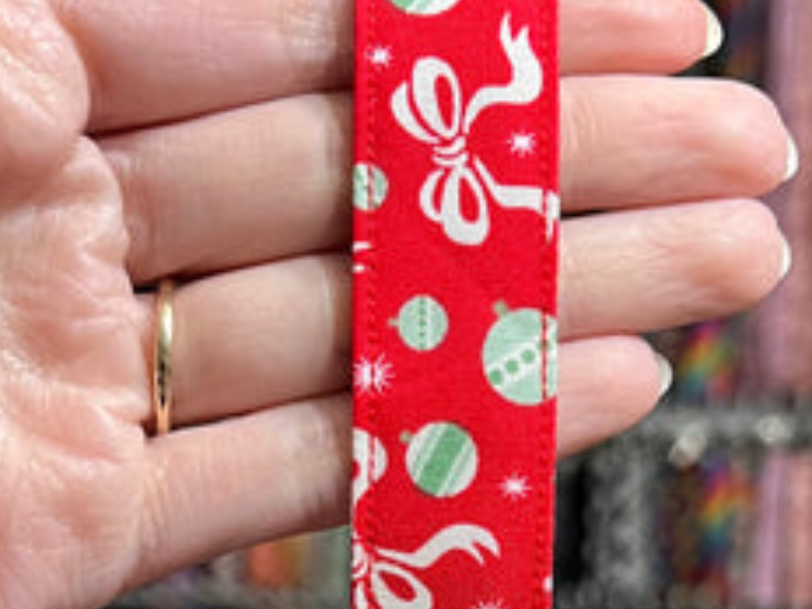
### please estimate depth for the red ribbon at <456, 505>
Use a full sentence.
The red ribbon at <456, 505> appears at a camera distance of 34.0 cm.

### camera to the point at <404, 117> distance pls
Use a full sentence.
The point at <404, 117> sits 33.2 cm from the camera.

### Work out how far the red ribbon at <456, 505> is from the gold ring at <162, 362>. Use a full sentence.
Between the red ribbon at <456, 505> and the gold ring at <162, 362>, the distance is 4.3 cm.

